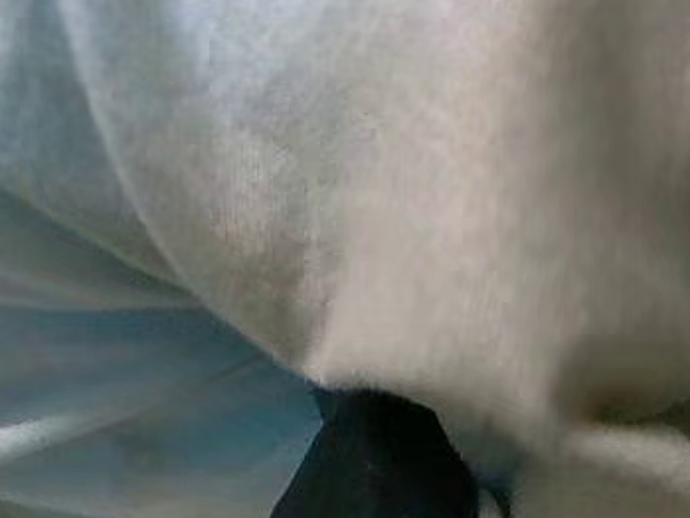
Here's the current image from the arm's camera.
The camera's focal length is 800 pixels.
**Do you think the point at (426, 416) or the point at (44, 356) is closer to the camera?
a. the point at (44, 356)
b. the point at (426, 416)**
b

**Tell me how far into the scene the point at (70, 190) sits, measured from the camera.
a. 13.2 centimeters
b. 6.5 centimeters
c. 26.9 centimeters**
b

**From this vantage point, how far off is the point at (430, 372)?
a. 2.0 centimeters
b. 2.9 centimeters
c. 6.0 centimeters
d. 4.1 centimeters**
c

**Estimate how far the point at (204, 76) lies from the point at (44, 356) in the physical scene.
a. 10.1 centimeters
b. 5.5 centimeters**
b

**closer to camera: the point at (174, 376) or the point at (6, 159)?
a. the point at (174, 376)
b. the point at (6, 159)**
b

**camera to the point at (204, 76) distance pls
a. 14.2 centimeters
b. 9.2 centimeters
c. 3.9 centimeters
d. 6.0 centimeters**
d

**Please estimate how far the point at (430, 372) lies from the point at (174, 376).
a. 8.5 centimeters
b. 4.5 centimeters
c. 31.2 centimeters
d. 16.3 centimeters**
b

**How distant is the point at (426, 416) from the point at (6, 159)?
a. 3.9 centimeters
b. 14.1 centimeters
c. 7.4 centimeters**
a

